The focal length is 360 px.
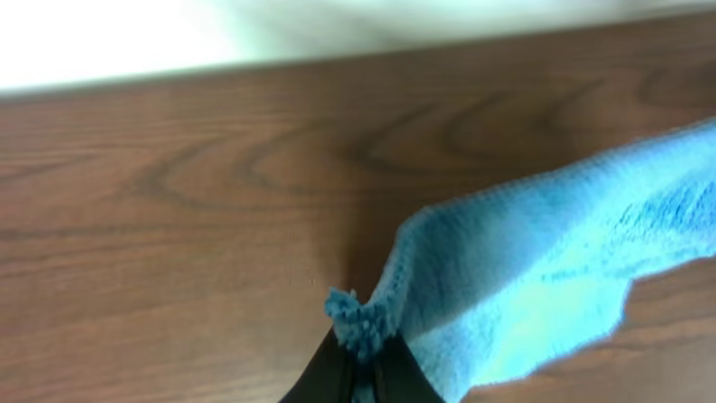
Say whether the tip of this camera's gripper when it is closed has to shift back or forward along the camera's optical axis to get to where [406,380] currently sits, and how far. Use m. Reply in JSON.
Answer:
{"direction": "back", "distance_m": 0.034}

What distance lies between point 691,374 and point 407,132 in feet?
1.197

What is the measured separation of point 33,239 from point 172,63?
0.203 metres

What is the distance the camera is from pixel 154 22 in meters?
0.316

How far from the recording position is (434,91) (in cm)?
38.3

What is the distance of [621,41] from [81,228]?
1.976 ft

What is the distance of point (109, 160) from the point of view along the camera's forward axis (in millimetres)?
335

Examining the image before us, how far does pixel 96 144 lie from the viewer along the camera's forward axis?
1.104 ft

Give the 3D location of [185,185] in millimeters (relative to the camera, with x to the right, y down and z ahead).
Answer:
(-164, -16, 338)

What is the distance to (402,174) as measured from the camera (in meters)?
0.362

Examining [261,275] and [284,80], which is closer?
[261,275]

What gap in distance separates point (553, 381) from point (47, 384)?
439 mm

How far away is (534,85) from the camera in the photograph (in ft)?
1.304

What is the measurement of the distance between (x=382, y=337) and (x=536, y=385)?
33.4 centimetres

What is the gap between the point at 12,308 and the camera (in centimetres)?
30.3

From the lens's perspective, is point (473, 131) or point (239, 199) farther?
point (473, 131)

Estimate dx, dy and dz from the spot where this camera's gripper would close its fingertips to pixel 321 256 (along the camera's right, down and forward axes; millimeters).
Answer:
(-36, 17, 243)

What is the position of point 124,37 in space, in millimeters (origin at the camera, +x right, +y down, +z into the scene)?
(-213, -148, 324)

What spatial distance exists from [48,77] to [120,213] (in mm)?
153

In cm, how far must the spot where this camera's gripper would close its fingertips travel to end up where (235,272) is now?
26.0

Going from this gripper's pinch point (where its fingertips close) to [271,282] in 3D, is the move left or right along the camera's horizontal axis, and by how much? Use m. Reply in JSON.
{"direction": "left", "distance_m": 0.080}

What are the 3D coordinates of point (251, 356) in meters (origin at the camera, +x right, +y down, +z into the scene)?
(-0.096, 0.134, 0.315)

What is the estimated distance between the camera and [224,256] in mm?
329

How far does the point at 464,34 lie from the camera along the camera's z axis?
40.2 centimetres
